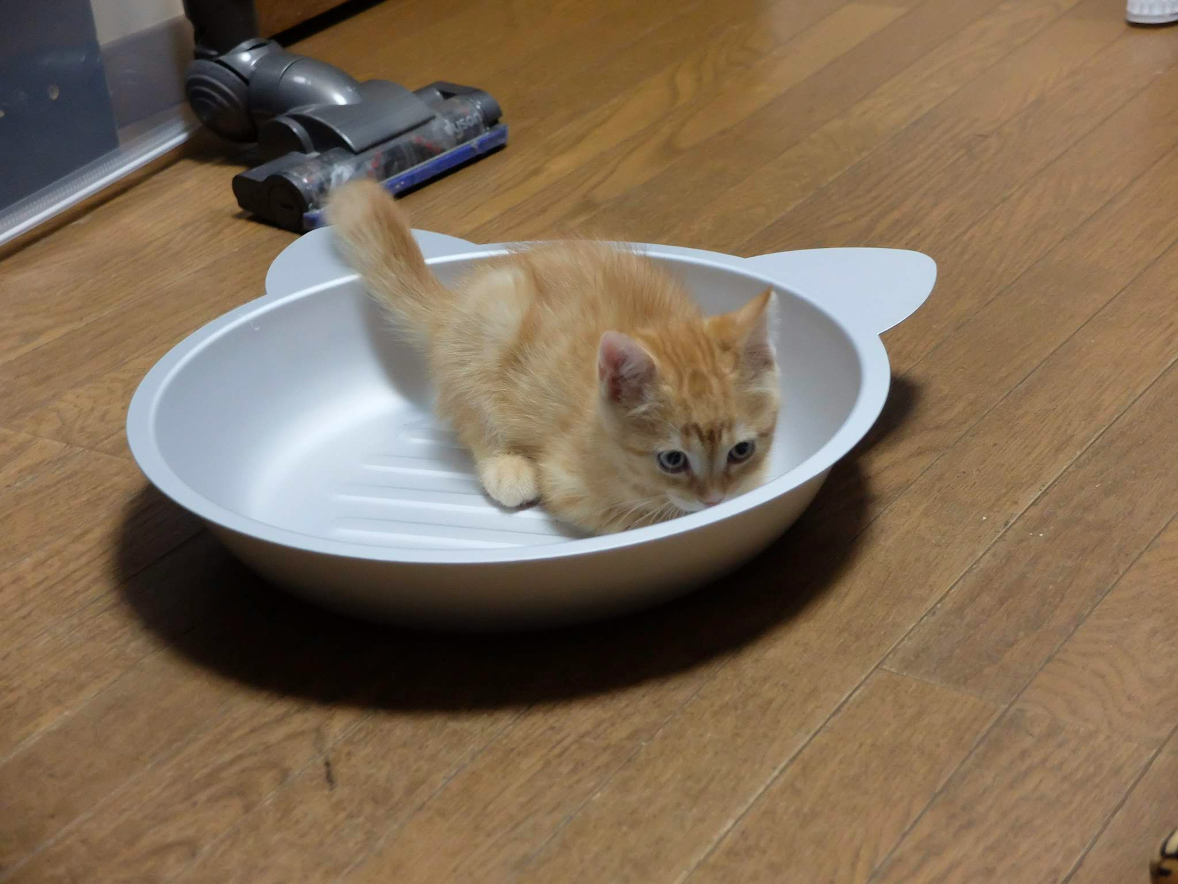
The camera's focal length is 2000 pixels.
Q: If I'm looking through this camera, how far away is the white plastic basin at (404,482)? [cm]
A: 112 centimeters
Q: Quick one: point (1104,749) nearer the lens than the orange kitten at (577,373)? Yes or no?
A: yes
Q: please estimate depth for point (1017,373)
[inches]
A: 47 inches
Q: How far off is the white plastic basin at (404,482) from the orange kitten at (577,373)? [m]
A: 0.13 meters
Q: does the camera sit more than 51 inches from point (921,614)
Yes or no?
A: no
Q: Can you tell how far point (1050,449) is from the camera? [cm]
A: 112 centimeters
